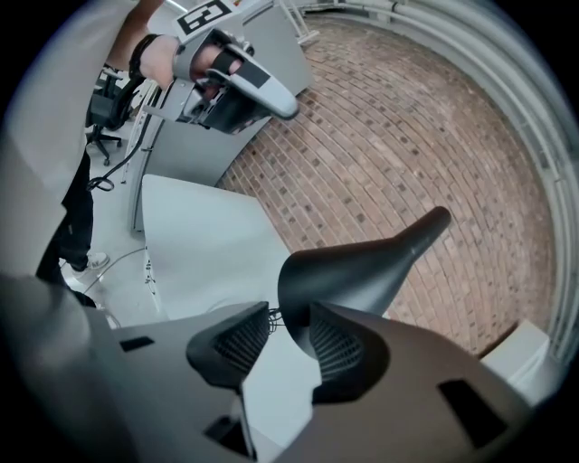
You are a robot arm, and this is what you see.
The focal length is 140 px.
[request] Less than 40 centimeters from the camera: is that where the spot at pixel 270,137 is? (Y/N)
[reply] N.
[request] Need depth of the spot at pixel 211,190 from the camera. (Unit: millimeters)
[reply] Roughly 537 millimeters from the viewpoint.
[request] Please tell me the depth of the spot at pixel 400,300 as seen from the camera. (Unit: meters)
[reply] I'd say 0.522 meters.
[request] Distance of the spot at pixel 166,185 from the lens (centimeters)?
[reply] Its depth is about 35.4 centimeters.
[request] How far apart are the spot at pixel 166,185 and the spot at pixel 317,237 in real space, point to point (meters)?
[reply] Close to 0.677 meters.
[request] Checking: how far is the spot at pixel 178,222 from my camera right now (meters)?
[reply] The camera is 0.339 meters from the spot at pixel 178,222.
